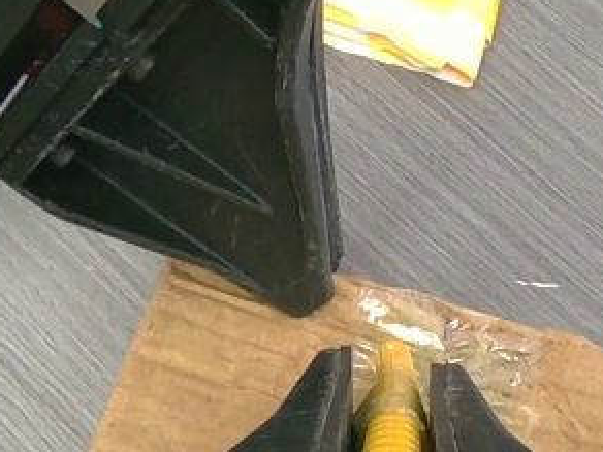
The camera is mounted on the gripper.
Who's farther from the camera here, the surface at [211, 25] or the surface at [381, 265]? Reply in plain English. I'd go with the surface at [381, 265].
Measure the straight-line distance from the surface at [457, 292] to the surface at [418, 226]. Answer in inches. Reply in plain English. About 1.6 inches.
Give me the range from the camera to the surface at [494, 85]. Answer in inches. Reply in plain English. Close to 18.2 inches.
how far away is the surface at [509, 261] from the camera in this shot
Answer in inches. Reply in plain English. Around 16.2 inches.
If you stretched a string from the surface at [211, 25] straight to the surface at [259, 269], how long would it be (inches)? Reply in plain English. About 2.5 inches.
